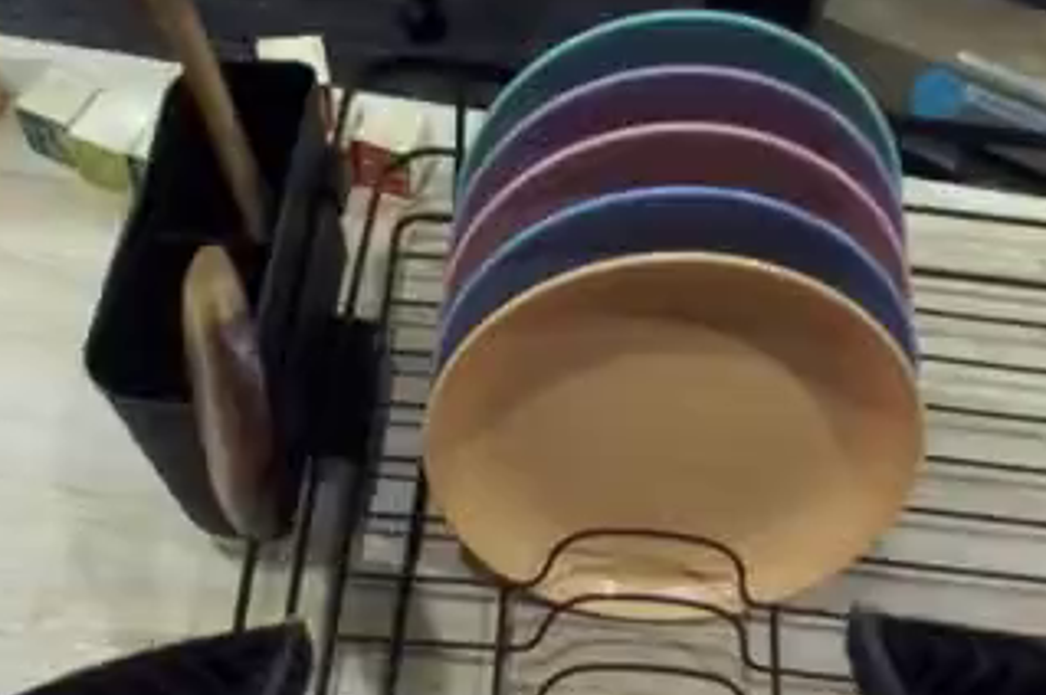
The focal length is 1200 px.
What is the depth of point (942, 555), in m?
0.53
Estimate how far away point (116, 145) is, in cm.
55.3
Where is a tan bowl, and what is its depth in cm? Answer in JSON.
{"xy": [683, 398], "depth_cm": 42.6}
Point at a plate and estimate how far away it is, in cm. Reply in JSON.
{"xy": [690, 152], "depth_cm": 38.4}
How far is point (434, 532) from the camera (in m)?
0.51
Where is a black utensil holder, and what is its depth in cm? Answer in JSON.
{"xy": [188, 218], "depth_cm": 45.1}
